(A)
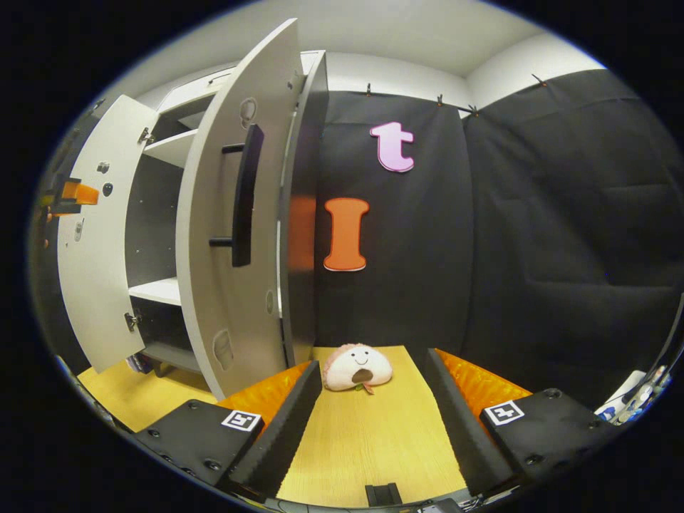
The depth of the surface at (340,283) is 89.9 cm.
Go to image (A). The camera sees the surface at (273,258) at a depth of 39.5 cm.
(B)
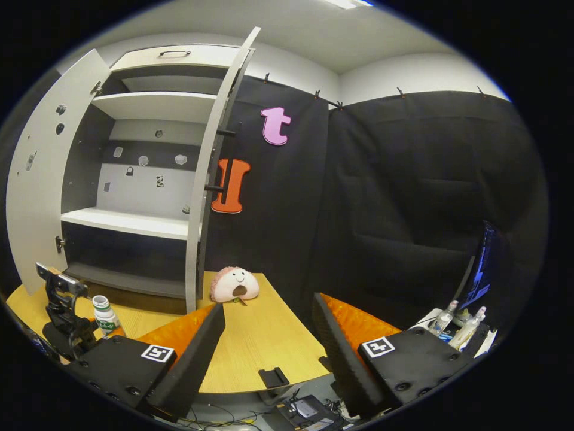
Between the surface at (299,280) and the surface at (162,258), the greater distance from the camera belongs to the surface at (299,280).
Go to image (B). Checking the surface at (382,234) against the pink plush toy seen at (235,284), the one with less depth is the pink plush toy seen at (235,284).
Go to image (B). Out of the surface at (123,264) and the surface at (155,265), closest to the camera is the surface at (123,264).
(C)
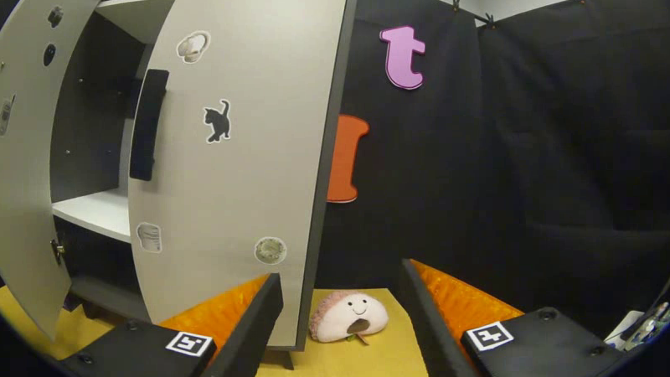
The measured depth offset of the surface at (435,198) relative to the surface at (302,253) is 73.6 cm.
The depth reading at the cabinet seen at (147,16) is 44.4 cm.
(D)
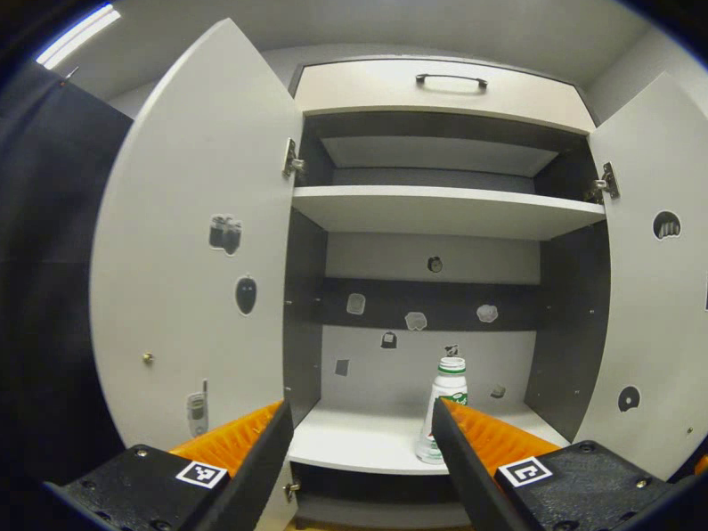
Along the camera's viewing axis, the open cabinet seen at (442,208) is 40.5 cm out.
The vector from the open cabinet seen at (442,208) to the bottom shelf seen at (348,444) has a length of 47.5 cm.
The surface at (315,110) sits 39.1 cm from the camera.
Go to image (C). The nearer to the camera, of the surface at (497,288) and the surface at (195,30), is the surface at (195,30).
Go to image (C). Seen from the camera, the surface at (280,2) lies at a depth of 31.3 cm.
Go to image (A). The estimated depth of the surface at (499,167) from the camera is 76.8 cm.
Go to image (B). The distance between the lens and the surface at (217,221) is 94.8 cm.
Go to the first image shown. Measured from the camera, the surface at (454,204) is 89.2 cm away.
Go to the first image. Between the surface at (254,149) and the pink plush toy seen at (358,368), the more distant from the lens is the pink plush toy seen at (358,368).
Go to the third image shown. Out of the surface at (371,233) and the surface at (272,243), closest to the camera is the surface at (272,243).
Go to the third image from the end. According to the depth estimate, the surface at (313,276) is 117.6 cm from the camera.
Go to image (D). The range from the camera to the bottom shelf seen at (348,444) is 40.7 cm.
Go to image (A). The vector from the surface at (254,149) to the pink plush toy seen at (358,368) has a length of 64.3 cm.
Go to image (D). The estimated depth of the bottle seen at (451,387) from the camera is 33.3 cm.
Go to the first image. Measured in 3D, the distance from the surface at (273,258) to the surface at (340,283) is 53.1 cm.
